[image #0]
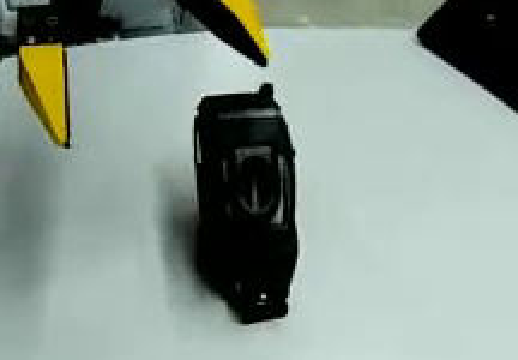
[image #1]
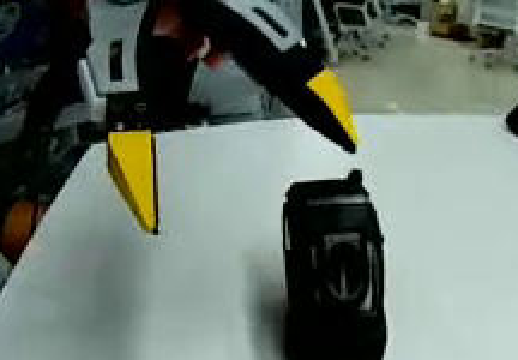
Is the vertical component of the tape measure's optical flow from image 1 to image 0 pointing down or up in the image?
up

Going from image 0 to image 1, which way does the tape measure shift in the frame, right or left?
right

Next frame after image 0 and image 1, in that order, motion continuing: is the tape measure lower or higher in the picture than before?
lower

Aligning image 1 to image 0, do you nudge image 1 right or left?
left

